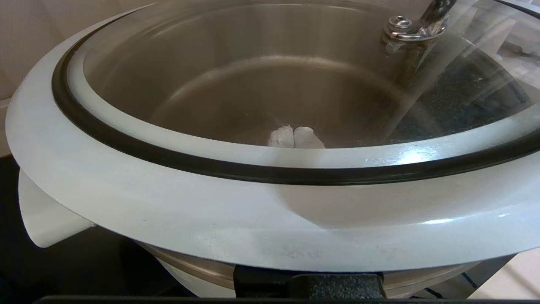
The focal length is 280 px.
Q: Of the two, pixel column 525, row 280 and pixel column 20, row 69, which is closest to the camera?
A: Pretty sure it's pixel column 525, row 280.
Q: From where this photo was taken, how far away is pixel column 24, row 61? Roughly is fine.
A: About 33 centimetres.
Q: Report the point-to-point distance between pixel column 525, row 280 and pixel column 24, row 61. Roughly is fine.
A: Roughly 58 centimetres in a straight line.
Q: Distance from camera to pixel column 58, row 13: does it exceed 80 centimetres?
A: no
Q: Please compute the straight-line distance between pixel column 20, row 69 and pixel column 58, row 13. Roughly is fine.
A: I'd say 8 centimetres.
